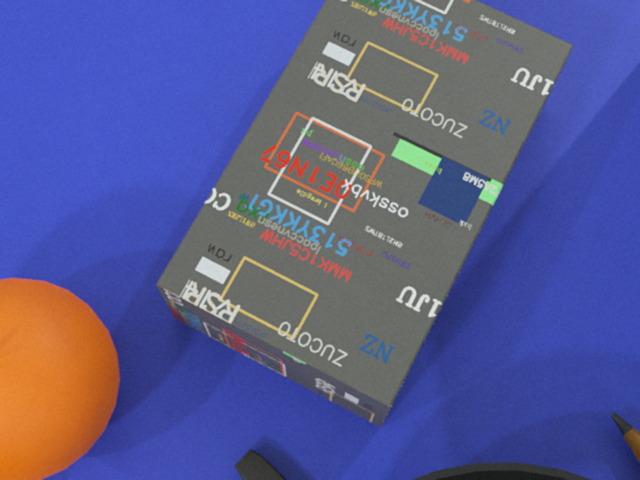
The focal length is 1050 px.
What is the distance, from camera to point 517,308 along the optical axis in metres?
0.470

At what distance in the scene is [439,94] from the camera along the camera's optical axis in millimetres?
435

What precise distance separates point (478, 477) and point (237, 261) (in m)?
0.125

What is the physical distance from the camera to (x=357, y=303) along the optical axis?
408 mm

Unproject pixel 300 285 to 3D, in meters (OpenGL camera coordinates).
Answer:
(-0.008, -0.018, -0.410)

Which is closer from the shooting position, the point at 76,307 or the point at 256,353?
the point at 76,307

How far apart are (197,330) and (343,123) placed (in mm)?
113

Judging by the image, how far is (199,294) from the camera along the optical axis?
0.409 metres

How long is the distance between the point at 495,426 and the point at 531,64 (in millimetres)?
155

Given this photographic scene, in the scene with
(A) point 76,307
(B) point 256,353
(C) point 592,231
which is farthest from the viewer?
(C) point 592,231

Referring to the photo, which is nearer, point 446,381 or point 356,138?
point 356,138

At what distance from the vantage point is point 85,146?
49.2cm

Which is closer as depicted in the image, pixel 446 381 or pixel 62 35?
pixel 446 381

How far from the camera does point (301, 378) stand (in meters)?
0.440

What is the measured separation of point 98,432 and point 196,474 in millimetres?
53

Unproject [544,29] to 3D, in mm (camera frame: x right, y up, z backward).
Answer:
(109, 102, -512)

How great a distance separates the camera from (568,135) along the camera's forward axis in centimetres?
49.5

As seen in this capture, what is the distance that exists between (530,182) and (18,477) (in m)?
0.258

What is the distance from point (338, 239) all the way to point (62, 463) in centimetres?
13.8

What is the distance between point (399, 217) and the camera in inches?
16.50

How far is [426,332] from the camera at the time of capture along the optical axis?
1.330ft

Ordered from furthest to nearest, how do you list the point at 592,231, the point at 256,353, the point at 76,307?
the point at 592,231 → the point at 256,353 → the point at 76,307

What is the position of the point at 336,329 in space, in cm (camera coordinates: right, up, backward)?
(0.6, -3.4, -40.5)
